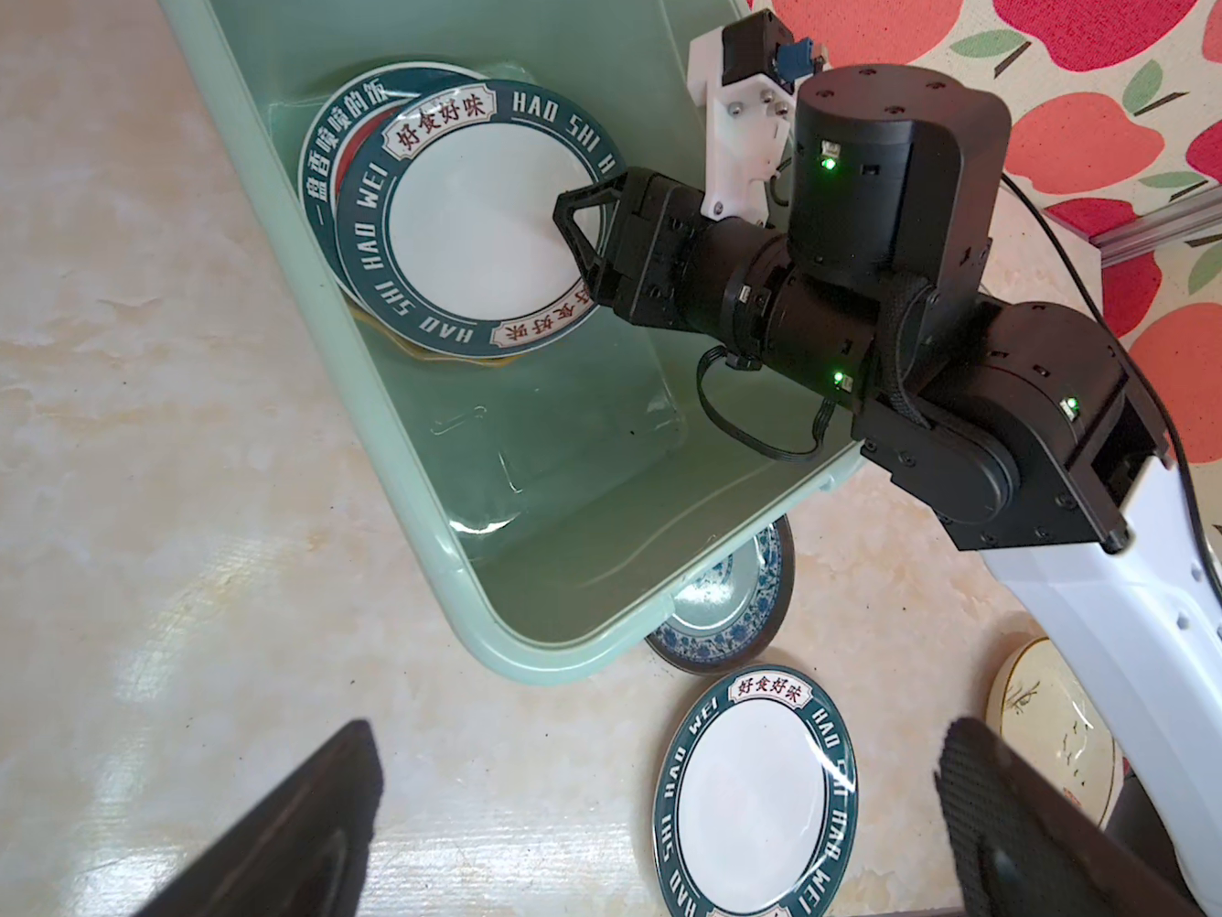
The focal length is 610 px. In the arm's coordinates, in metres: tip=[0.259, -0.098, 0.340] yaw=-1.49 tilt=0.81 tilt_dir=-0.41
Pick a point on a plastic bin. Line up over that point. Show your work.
Plastic bin: at (570, 490)
Where the gripper would land: (478, 637)
Gap right in the image ≈ 0.096 m
Gap up in the image ≈ 0.067 m
Image right, in the arm's axes = (cos(yaw), sin(yaw)) = (cos(-1.49), sin(-1.49)) = (0.081, -0.997)
Image up, in the arm's axes = (-sin(yaw), cos(yaw)) = (0.997, 0.081)
Move = gap right · image right + gap up · image up = 0.096 · (0.081, -0.997) + 0.067 · (0.997, 0.081) = (0.075, -0.090) m
New position = tip + move = (0.259, -0.098) + (0.075, -0.090) = (0.334, -0.188) m
Length of the move = √(0.075² + (-0.090)²) = 0.117 m
Lined up to begin with (within 0.02 m)? 0.117 ≥ 0.02, so no
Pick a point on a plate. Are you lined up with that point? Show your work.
Plate: at (759, 776)
Where the gripper would land: (478, 637)
Gap right in the image ≈ 0.252 m
Gap up in the image ≈ -0.129 m
Image right, in the arm's axes = (cos(yaw), sin(yaw)) = (cos(-1.49), sin(-1.49)) = (0.081, -0.997)
Image up, in the arm's axes = (-sin(yaw), cos(yaw)) = (0.997, 0.081)
Move = gap right · image right + gap up · image up = 0.252 · (0.081, -0.997) + (-0.129) · (0.997, 0.081) = (-0.108, -0.262) m
New position = tip + move = (0.259, -0.098) + (-0.108, -0.262) = (0.151, -0.360) m
Length of the move = √((-0.108)² + (-0.262)²) = 0.283 m
Lined up (within 0.02 m)? 0.283 ≥ 0.02, so no
